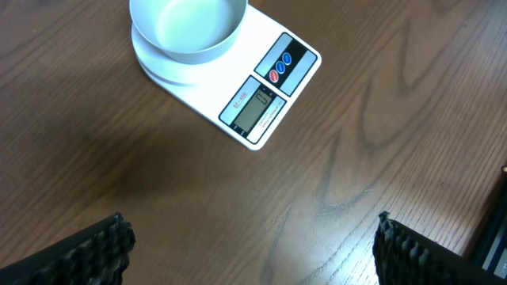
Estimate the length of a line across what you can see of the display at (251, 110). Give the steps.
Real size ≈ 5.1 cm
Edges: (240, 127), (265, 93)
Apparent size = √((265 − 240)² + (127 − 93)²) = 42 px
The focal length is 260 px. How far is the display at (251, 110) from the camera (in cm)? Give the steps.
Distance = focal length × real size ÷ apparent size = 260 × 5.1 ÷ 42 = 31.6 cm
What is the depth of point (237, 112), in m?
0.30
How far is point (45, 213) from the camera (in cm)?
29.1
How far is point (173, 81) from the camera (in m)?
0.29
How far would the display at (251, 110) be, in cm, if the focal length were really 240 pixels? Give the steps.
Distance = focal length × real size ÷ apparent size = 240 × 5.1 ÷ 42 = 29.1 cm
